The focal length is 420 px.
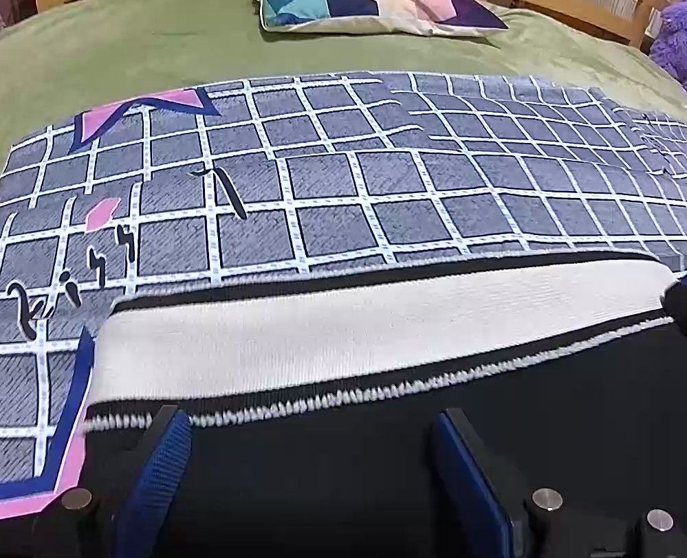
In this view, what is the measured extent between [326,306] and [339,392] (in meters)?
0.02

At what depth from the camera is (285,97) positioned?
32.7 centimetres

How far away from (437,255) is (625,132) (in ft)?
1.27

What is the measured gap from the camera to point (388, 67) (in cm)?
42.6

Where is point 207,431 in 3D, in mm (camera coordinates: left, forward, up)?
(35, 102, -40)

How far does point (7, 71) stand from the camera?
411mm

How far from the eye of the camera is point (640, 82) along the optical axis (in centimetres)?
71.4

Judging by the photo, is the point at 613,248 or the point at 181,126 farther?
the point at 181,126

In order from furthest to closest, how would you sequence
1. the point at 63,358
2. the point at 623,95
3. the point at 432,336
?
the point at 623,95 > the point at 63,358 > the point at 432,336

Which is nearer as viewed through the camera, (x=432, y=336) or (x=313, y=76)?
(x=432, y=336)

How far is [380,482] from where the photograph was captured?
102 mm

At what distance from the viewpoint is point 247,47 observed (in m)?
0.44

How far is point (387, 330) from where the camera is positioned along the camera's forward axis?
0.12m

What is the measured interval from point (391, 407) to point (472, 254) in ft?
0.42

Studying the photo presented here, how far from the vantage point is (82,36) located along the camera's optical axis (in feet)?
1.55

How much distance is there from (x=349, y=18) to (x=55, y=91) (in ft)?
1.21

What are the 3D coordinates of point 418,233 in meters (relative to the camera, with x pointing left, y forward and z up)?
(-0.041, 0.226, 0.024)
